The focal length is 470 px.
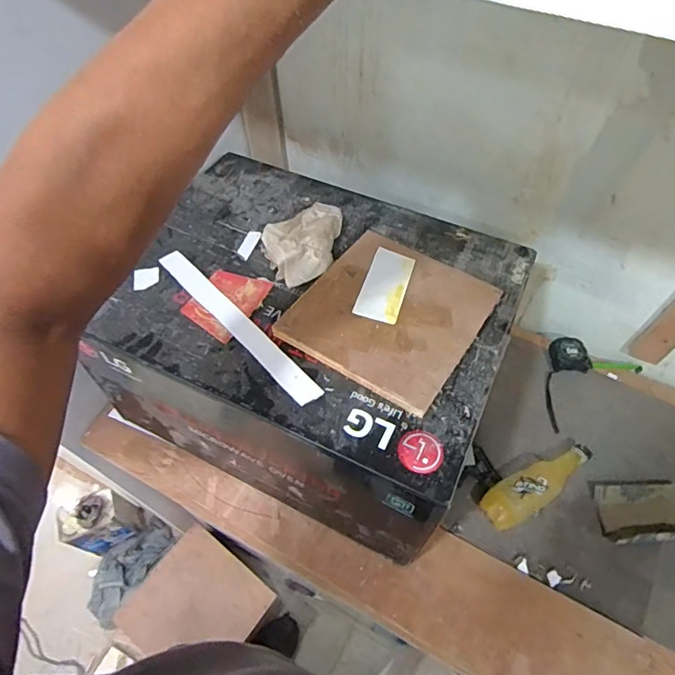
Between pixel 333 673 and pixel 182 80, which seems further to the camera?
pixel 333 673

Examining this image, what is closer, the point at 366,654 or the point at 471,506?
the point at 471,506

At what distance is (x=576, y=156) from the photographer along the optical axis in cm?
67.9

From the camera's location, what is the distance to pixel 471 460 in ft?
2.65

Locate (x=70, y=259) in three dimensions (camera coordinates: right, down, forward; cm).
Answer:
(-14.3, -4.2, 25.3)

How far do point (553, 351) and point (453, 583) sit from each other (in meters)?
0.46

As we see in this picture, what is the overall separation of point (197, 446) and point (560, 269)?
701mm

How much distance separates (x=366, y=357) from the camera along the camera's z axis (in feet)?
1.81

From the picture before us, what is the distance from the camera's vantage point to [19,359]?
25.0 centimetres

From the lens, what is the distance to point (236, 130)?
2.978 feet

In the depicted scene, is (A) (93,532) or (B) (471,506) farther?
(A) (93,532)

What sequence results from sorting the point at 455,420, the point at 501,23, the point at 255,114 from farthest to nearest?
1. the point at 255,114
2. the point at 501,23
3. the point at 455,420

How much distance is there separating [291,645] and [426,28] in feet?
4.88

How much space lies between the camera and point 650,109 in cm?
58.8

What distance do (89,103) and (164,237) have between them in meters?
0.48

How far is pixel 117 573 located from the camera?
4.708ft

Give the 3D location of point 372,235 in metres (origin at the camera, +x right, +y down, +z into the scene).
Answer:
(0.050, -0.148, 0.685)

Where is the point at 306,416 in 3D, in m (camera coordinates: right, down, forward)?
(-0.035, 0.089, 0.528)

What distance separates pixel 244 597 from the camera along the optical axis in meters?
1.21

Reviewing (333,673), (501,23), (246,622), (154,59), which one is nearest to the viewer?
(154,59)

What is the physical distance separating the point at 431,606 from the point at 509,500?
0.642 ft

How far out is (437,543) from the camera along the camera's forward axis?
73.9 cm

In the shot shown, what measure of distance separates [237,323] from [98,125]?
0.38m
